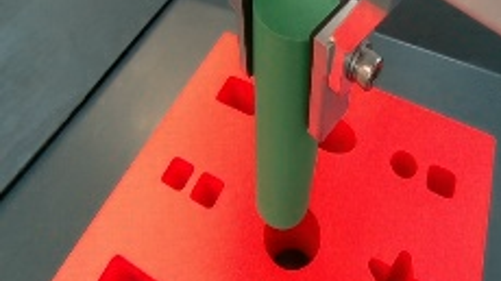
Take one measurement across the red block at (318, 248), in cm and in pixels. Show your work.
Actual size ≈ 24.1 cm
Opposite edges: (91, 225), (483, 266)
Apparent size = √((483 − 91)² + (266 − 225)²) = 394 px
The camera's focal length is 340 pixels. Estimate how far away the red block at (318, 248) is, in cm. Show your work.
Distance = focal length × actual size ÷ apparent size = 340 × 24.1 ÷ 394 = 20.8 cm
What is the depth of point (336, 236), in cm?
20.8
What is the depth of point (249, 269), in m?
0.201
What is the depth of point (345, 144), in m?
0.261
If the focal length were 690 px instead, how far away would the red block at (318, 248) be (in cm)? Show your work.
Distance = focal length × actual size ÷ apparent size = 690 × 24.1 ÷ 394 = 42.2 cm
